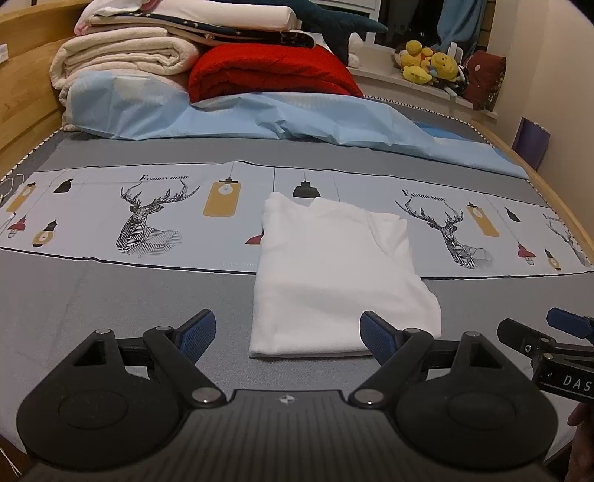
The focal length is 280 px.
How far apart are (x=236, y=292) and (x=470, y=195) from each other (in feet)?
2.197

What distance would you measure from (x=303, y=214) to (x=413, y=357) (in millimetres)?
382

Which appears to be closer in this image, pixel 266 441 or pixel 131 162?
pixel 266 441

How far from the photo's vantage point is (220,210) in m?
0.500

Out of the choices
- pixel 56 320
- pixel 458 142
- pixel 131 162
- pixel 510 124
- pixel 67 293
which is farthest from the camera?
pixel 510 124

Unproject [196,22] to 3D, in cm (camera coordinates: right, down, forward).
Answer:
(-30.5, -73.8, 63.8)

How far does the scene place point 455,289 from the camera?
40.8 centimetres

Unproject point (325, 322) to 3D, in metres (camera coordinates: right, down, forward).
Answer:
(0.043, 0.089, 0.320)

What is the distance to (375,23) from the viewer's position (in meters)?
0.677

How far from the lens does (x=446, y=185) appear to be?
2.177 feet

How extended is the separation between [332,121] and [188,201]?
1.614 ft

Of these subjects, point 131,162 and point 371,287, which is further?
point 131,162

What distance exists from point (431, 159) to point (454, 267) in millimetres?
471

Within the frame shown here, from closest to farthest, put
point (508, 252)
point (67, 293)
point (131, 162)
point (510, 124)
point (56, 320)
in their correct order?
point (56, 320)
point (67, 293)
point (508, 252)
point (131, 162)
point (510, 124)

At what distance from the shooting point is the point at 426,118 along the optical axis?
3.613 ft

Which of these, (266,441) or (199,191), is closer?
(266,441)

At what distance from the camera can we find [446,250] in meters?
0.475

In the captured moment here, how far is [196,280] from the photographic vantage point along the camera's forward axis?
38.6 cm

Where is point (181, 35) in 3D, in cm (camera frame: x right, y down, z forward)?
(-35.8, -70.2, 65.9)

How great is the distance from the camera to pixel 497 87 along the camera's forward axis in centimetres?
100.6

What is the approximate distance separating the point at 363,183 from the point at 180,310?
1.564ft

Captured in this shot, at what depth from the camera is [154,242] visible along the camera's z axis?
1.409ft

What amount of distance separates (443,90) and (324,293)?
1.484 metres
